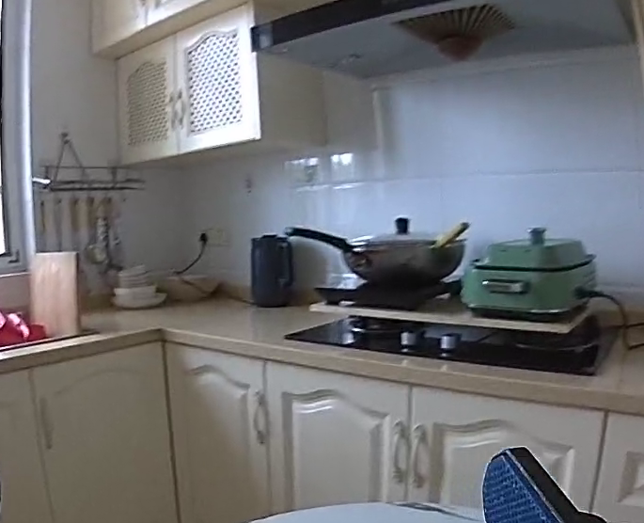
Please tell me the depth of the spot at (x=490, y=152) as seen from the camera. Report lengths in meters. approx. 1.58 m
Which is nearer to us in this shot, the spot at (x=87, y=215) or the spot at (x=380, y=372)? the spot at (x=380, y=372)
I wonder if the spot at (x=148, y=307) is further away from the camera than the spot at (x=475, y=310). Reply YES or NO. YES
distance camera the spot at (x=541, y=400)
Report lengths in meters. approx. 0.97 m
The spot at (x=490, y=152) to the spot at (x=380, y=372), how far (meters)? approx. 0.76 m
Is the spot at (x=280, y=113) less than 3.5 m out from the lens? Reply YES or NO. YES
